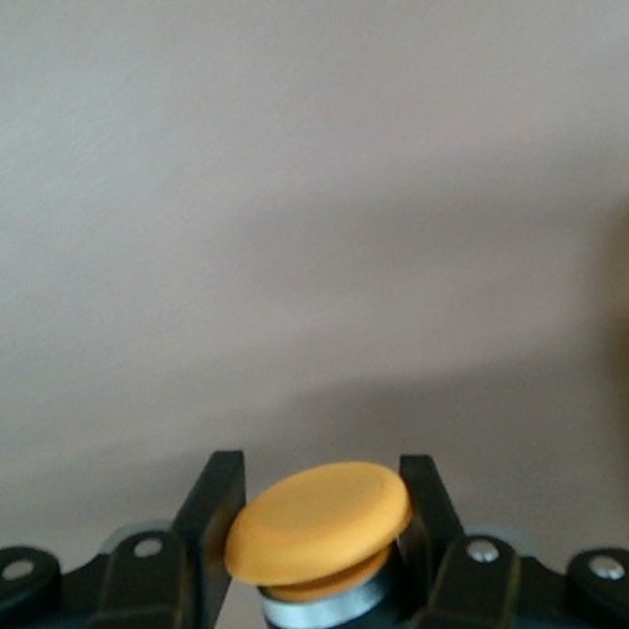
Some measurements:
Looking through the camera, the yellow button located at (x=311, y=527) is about 12.9 cm away.
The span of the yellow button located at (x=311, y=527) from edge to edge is 3.6 cm.
